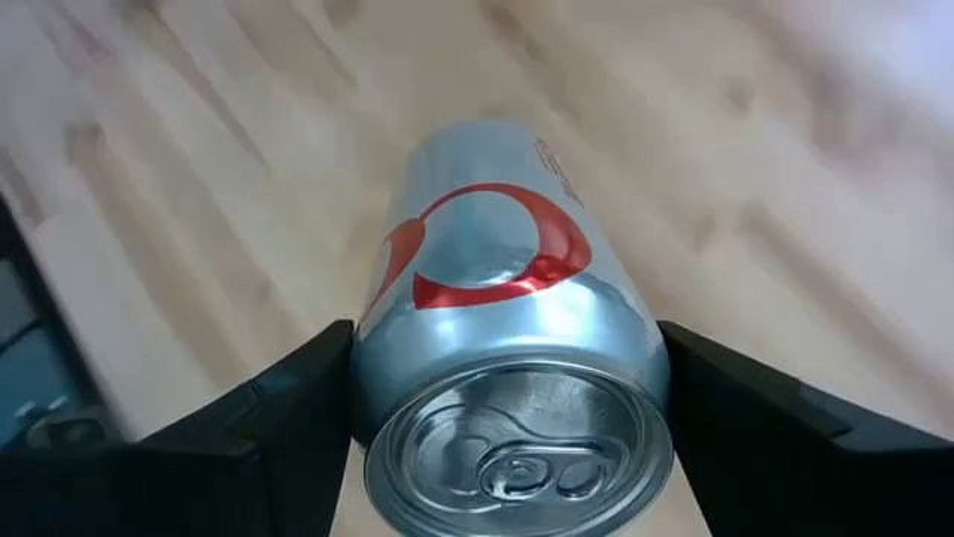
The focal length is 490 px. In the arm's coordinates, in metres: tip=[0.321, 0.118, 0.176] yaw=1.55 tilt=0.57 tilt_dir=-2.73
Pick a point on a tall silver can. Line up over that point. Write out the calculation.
Tall silver can: at (512, 360)
Spot straight below the gripper: (520, 346)
Gap right in the image ≈ 0.004 m
Gap up in the image ≈ -0.002 m
Image right, in the arm's axes = (cos(yaw), sin(yaw)) = (cos(1.55), sin(1.55)) = (0.021, 1.000)
Image up, in the arm's axes = (-sin(yaw), cos(yaw)) = (-1.000, 0.021)
Move = gap right × image right + gap up × image up = 0.004 × (0.021, 1.000) + (-0.002) × (-1.000, 0.021) = (0.002, 0.004) m
Target = tip + move = (0.321, 0.118) + (0.002, 0.004) = (0.323, 0.122) m
Length of the move = √(0.002² + 0.004²) = 0.004 m
Lined up to begin with (within 0.02 m)? 0.004 < 0.02, so yes
